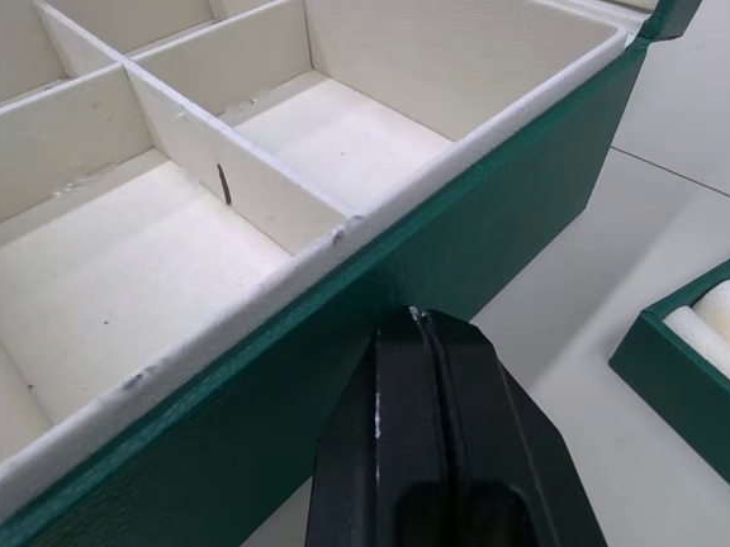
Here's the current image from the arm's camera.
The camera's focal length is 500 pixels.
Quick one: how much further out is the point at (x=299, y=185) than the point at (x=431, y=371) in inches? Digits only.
2.0

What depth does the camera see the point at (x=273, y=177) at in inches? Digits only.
5.4

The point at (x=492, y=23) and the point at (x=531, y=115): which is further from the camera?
point at (x=492, y=23)

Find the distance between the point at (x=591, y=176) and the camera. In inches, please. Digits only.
6.0

